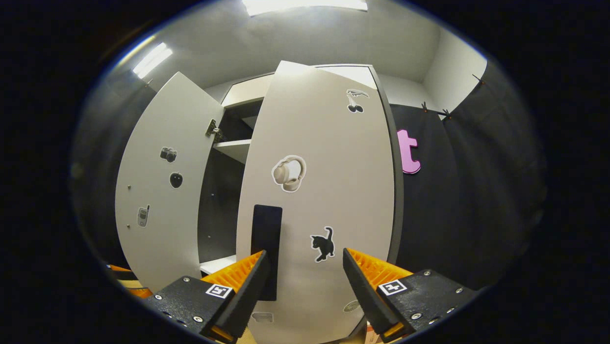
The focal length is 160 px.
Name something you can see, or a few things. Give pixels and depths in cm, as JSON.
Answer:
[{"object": "black handle", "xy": [266, 241], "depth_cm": 15.9}]

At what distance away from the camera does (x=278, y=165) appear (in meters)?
0.215

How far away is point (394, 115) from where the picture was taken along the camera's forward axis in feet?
2.308

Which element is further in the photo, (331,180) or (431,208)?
(431,208)

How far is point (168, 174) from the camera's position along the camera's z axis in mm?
259

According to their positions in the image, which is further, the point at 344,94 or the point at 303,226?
the point at 344,94

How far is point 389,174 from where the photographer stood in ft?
0.800

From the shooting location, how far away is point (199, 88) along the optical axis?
30.5 centimetres

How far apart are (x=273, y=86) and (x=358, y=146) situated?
0.639 feet

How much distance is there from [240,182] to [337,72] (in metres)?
0.544

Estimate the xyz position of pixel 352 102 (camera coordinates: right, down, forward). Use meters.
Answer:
(0.095, -0.155, 0.272)

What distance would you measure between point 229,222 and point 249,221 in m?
0.395

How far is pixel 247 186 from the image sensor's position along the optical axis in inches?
7.81

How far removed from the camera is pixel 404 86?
1170mm

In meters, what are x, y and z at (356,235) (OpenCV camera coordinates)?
(0.079, 0.109, 0.212)

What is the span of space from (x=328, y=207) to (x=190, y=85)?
0.474m

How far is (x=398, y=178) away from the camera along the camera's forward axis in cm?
23.8

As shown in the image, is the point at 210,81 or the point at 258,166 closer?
the point at 258,166
